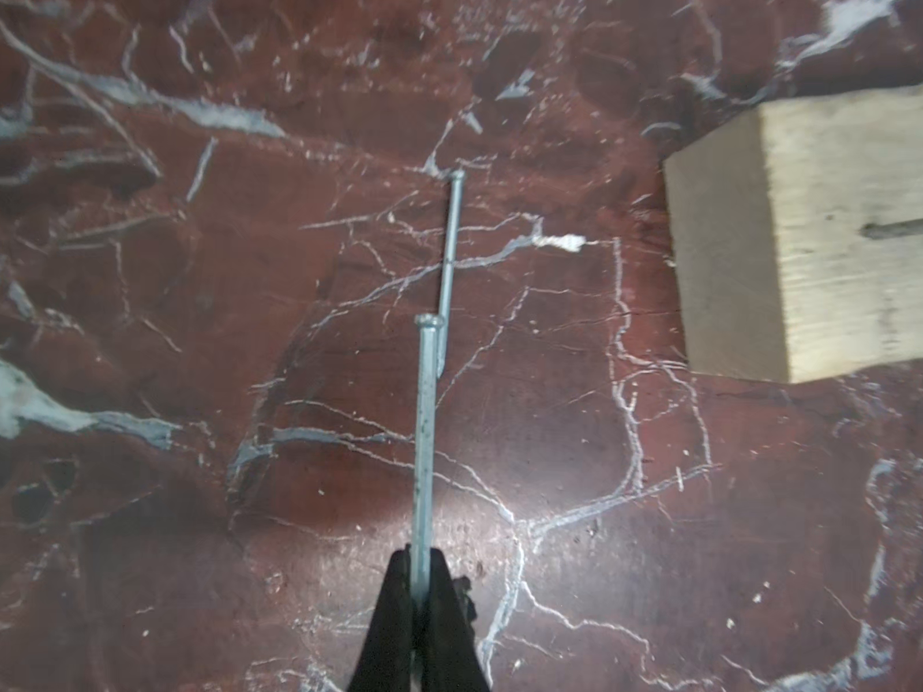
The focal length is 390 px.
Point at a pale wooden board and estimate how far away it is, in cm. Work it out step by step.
Location: (865, 157)
Endpoints: (814, 98), (845, 372)
Span in the image = sqrt((845 - 814)^2 + (372 - 98)^2) = 276 px
Real span: about 7.8 cm
Depth = focal length * real span / span in the image = 390 * 7.8 / 276 = 11.0 cm
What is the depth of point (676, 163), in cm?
14.5
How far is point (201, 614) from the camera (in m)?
0.134
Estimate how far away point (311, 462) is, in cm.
13.8
